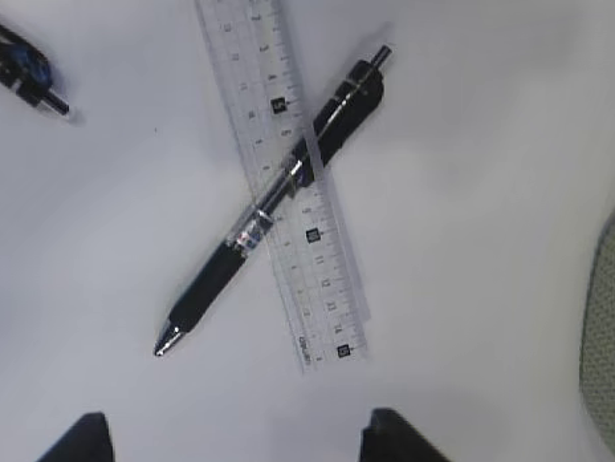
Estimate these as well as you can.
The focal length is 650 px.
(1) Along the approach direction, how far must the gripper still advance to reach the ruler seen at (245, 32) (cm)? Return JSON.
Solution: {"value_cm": 15.2}
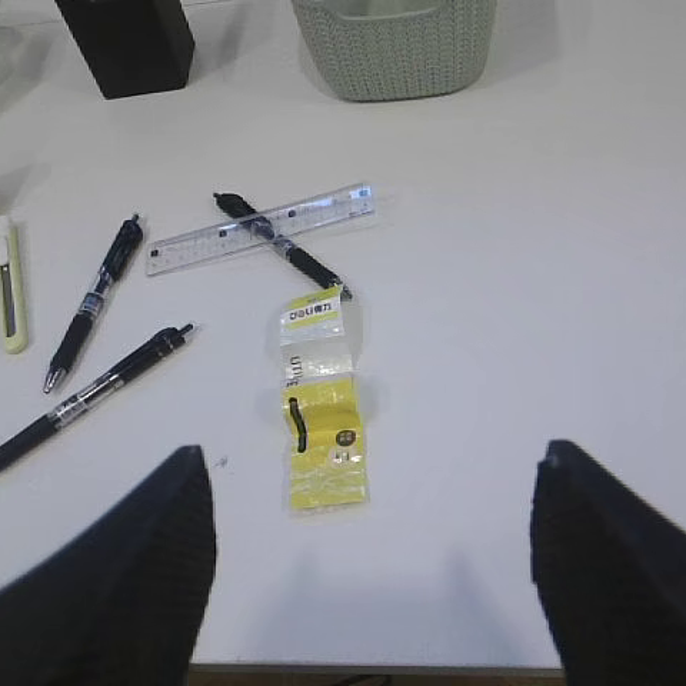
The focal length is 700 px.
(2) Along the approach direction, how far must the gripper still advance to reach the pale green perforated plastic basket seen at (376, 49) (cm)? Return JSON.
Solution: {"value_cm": 44.1}
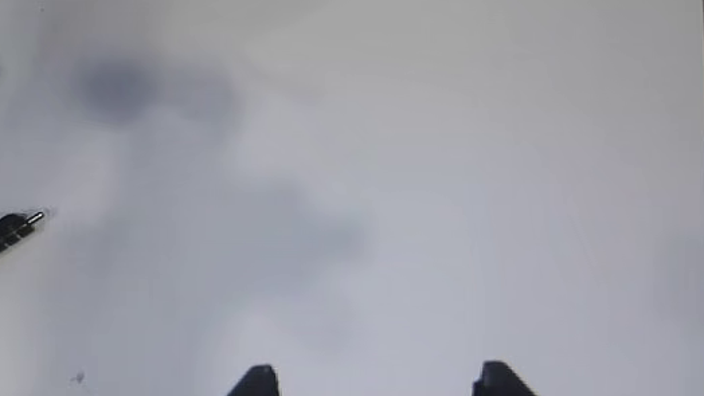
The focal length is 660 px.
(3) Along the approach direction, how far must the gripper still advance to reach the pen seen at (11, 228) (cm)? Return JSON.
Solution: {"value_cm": 25.1}
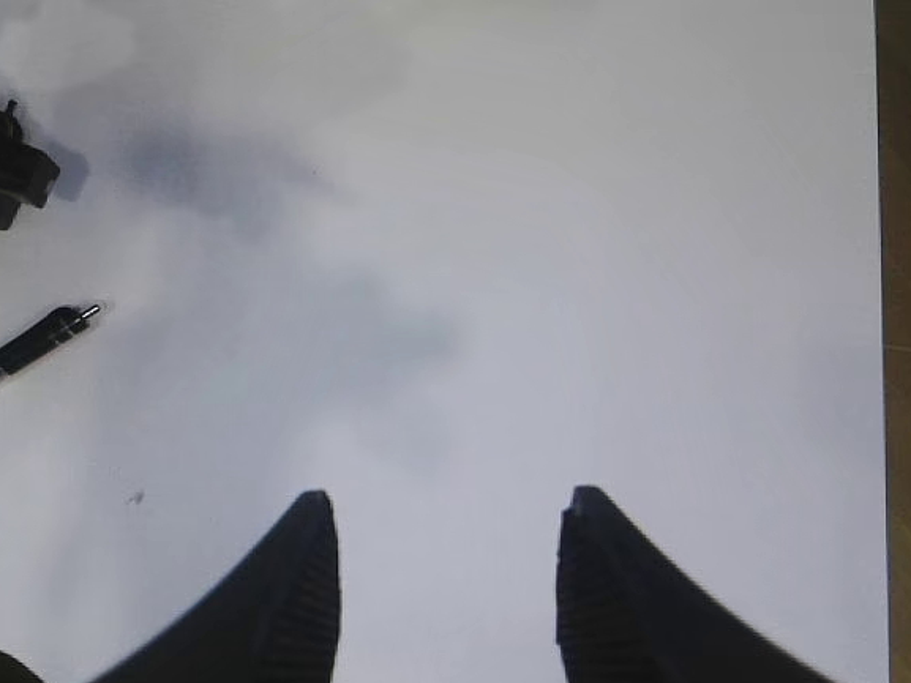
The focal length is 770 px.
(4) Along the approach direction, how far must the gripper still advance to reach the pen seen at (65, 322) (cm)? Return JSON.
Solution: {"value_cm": 25.8}
